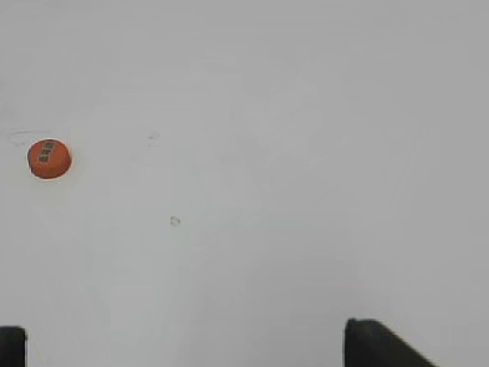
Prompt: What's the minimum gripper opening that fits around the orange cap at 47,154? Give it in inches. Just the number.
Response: 1

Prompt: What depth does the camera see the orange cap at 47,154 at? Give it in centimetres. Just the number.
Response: 43

